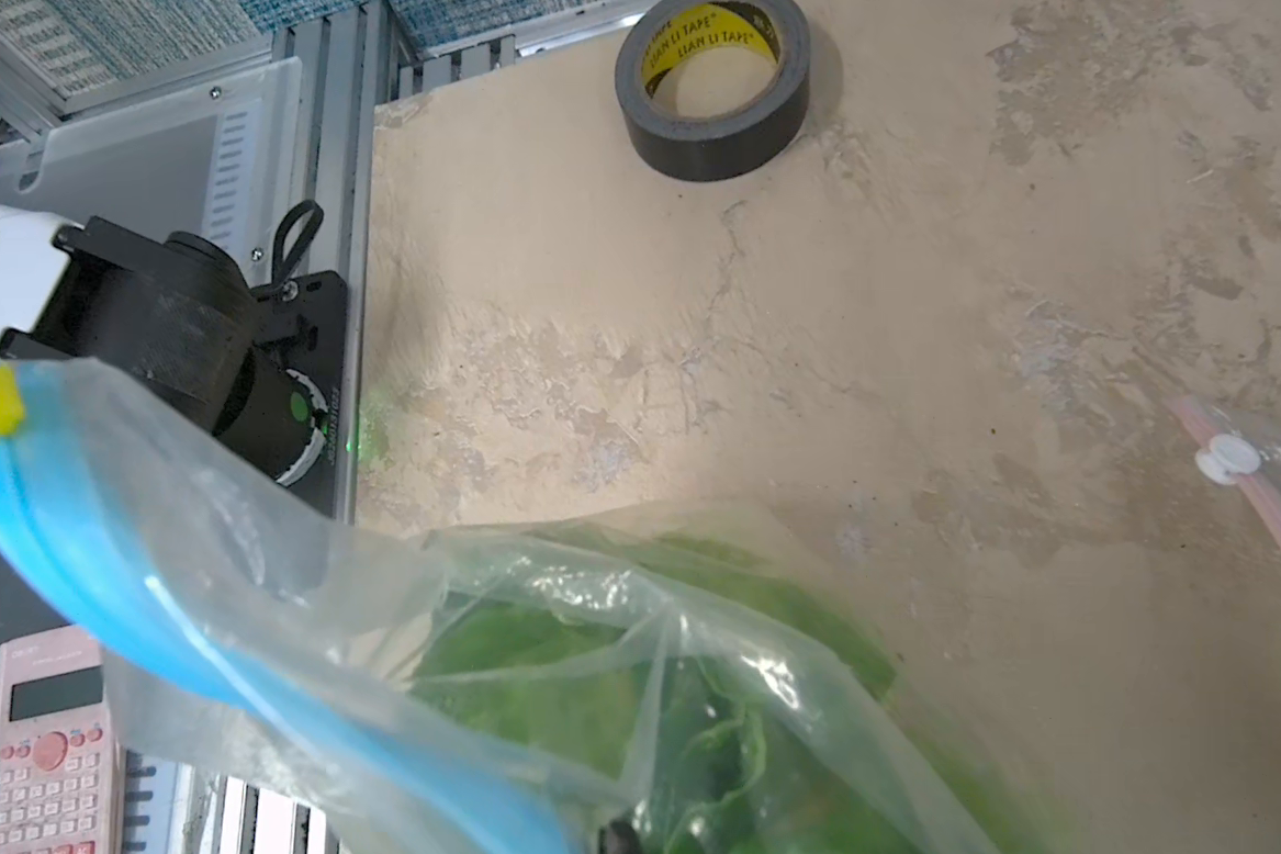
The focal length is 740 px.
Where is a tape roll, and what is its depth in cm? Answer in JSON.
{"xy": [726, 12], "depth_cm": 42.4}
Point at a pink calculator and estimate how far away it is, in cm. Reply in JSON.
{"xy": [53, 734], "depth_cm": 39.2}
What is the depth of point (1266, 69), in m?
0.356
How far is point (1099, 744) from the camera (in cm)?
28.9
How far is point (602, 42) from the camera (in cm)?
47.5
